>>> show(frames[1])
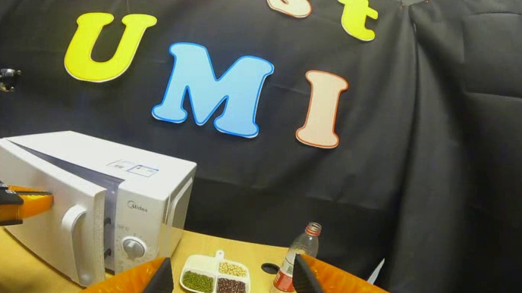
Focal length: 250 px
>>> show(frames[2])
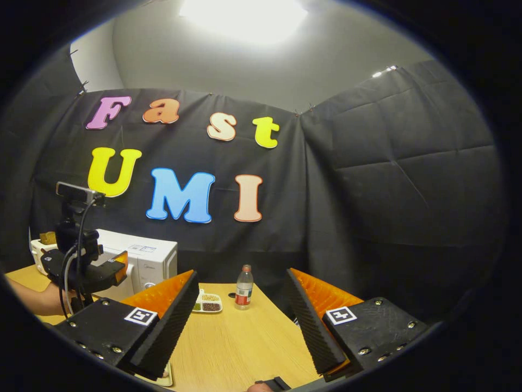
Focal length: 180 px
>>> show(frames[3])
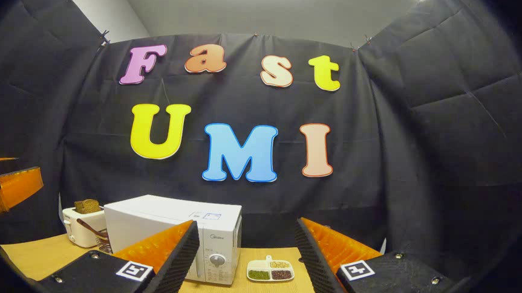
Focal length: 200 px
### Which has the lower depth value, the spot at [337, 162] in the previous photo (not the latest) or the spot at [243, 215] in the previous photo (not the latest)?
spot at [337, 162] in the previous photo (not the latest)

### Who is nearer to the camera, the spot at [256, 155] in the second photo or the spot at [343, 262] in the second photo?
spot at [343, 262] in the second photo

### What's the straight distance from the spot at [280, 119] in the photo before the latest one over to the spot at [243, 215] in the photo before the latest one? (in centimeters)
86.0

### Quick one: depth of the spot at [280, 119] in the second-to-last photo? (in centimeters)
120.0

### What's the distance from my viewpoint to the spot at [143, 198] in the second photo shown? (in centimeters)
77.3

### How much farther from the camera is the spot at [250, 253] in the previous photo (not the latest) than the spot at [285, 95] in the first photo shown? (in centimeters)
13.9

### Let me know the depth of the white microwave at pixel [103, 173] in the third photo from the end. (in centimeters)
31.5

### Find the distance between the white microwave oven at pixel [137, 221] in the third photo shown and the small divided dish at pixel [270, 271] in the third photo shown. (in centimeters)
44.6

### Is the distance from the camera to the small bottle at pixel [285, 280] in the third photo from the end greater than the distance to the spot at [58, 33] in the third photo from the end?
No

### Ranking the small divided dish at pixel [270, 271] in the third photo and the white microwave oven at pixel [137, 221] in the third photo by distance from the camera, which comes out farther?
small divided dish

